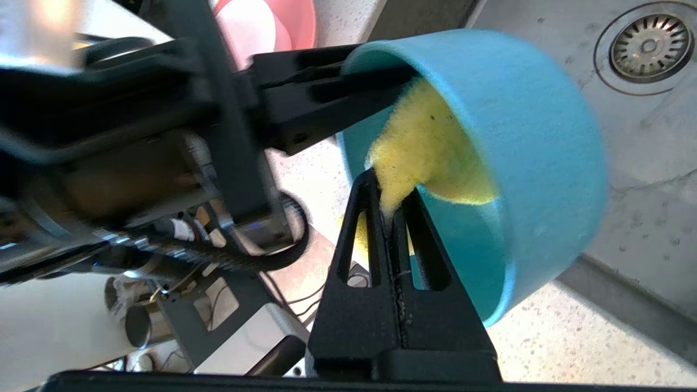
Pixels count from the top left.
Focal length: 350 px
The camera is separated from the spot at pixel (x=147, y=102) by 11 centimeters.
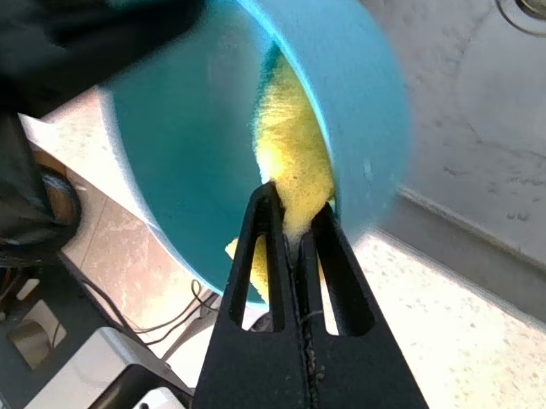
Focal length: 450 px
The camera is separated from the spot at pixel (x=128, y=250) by 160 centimeters.
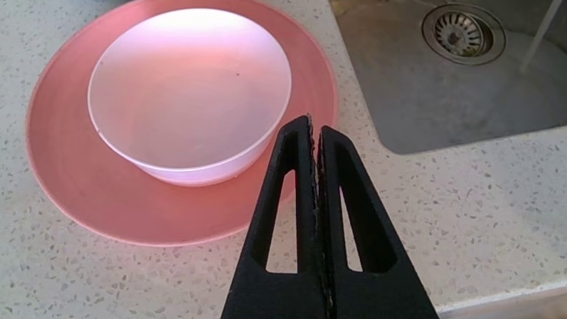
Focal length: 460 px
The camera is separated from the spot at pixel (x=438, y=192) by 31 centimeters.
